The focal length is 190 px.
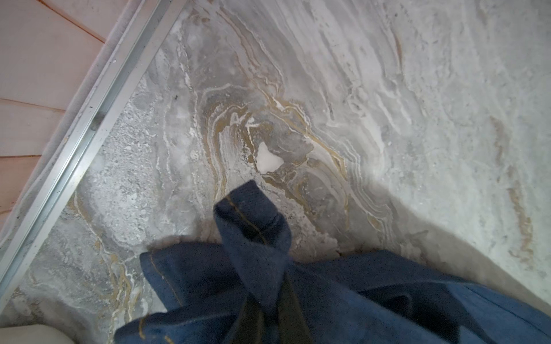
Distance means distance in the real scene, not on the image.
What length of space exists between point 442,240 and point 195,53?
0.226m

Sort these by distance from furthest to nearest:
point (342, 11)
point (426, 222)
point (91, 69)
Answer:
1. point (91, 69)
2. point (426, 222)
3. point (342, 11)

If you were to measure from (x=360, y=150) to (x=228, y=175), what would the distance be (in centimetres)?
9.9

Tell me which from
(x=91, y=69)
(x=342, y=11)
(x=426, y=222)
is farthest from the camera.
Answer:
(x=91, y=69)

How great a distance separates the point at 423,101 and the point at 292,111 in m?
0.094

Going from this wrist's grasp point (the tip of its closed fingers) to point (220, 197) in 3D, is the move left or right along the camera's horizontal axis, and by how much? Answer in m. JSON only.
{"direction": "left", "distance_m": 0.036}

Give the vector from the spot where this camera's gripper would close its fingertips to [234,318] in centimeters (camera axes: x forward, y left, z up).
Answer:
(1.3, 1.8, -2.2)

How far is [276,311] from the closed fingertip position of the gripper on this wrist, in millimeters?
22

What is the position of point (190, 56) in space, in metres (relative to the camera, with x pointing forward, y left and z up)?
(0.132, 0.054, 0.078)

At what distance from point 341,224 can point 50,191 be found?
0.921 feet

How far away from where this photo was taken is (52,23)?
0.134 m

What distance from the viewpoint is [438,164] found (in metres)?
0.143

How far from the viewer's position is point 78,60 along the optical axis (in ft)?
0.527

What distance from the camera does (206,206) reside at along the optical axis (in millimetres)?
147

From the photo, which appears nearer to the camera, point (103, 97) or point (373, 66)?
point (373, 66)

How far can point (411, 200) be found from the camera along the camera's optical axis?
0.147 meters

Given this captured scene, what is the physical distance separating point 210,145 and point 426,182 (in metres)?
0.163

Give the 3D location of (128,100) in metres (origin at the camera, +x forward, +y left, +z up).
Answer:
(0.136, 0.099, 0.051)

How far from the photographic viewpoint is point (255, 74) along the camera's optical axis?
133 millimetres

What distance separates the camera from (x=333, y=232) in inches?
5.91

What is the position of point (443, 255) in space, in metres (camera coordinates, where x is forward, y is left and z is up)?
(0.153, -0.139, -0.058)

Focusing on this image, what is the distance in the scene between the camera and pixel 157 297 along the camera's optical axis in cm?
15.7

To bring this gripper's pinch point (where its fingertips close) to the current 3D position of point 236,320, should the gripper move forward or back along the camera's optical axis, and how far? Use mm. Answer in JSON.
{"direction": "back", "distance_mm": 26}

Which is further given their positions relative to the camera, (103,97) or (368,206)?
(103,97)

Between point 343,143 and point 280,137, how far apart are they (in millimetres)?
47

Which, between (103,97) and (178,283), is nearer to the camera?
(178,283)

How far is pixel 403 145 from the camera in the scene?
0.141 metres
